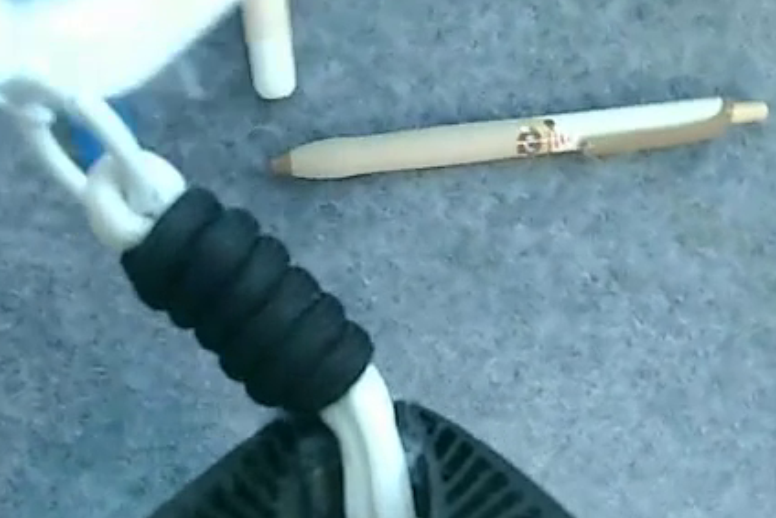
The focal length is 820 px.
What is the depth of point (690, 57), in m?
0.25
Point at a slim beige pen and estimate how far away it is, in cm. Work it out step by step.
Location: (520, 136)
Endpoints: (271, 166), (768, 115)
Size in the image = √((768 − 271)² + (166 − 115)²) = 500 px
True size ≈ 14.8 cm
Depth = focal length × true size ÷ size in the image = 820 × 14.8 ÷ 500 = 24.3 cm
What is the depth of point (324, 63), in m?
0.23
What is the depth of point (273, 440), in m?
0.12
